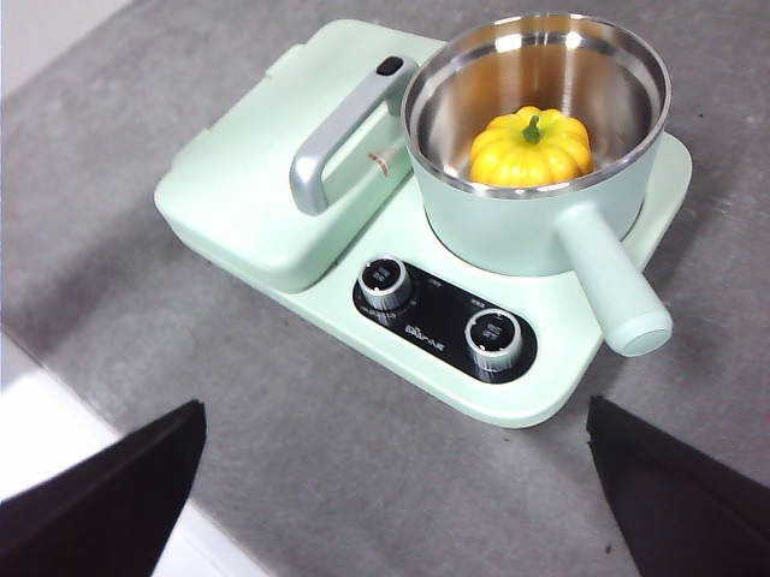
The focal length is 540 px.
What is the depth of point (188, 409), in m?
0.12
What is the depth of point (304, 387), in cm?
41.3
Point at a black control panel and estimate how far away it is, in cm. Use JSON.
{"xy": [444, 322], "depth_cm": 35.4}
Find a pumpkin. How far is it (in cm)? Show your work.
Position in the image: (529, 147)
Edges: (471, 146), (590, 146)
Apparent size = 590 − 471 = 119 px
True size ≈ 7.6 cm
Distance from the camera = focal length × true size ÷ apparent size = 540 × 7.6 ÷ 119 = 34.5 cm
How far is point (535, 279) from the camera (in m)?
0.36
